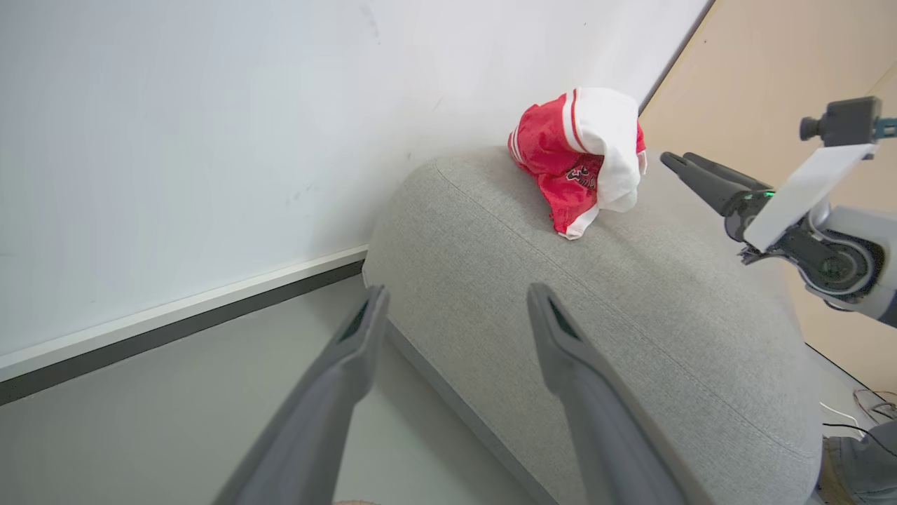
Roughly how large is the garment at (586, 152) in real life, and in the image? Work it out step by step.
Actual span ≈ 14.1 cm
Edge pixels: (556, 99), (619, 211)
Span in pixels = √((619 - 556)² + (211 - 99)²) = 129 px
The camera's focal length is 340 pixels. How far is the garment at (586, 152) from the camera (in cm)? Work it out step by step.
Depth = focal length · actual span / span in pixels = 340 · 14.1 / 129 = 37.2 cm
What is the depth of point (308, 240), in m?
0.539
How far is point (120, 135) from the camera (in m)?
0.288
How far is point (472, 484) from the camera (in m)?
0.492
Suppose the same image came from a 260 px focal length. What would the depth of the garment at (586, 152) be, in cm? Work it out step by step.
Depth = focal length · actual span / span in pixels = 260 · 14.1 / 129 = 28.4 cm
